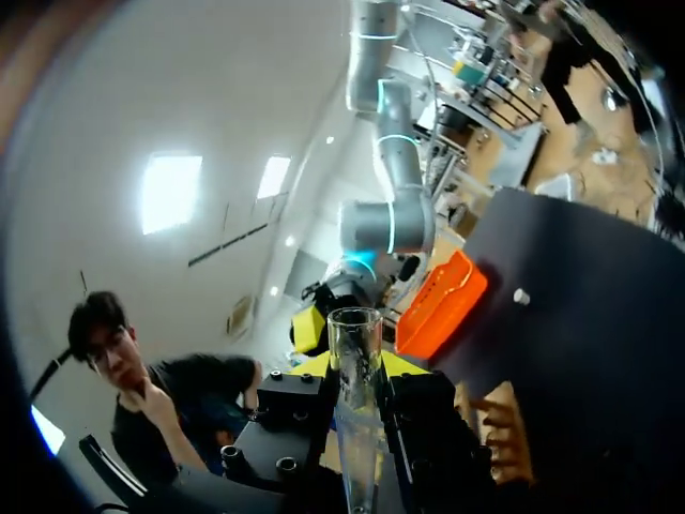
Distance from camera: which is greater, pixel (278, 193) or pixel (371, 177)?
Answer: Pixel (371, 177).
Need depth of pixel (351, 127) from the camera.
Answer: 4.63 metres.
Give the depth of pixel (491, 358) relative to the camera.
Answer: 0.33 metres.
